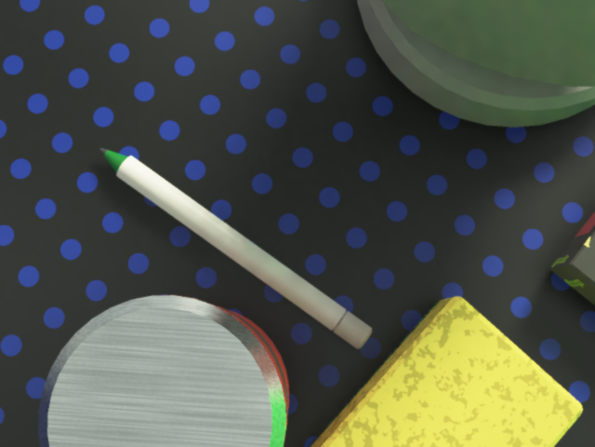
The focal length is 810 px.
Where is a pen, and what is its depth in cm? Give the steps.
Position in the image: (240, 249)
Edge pixels: (100, 149), (367, 340)
Size in the image = √((367 − 100)² + (340 − 149)²) = 328 px
Actual size ≈ 14.2 cm
Depth = focal length × actual size ÷ size in the image = 810 × 14.2 ÷ 328 = 35.1 cm
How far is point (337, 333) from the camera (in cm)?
34.2
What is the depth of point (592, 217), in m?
0.351
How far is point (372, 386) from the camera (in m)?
0.314
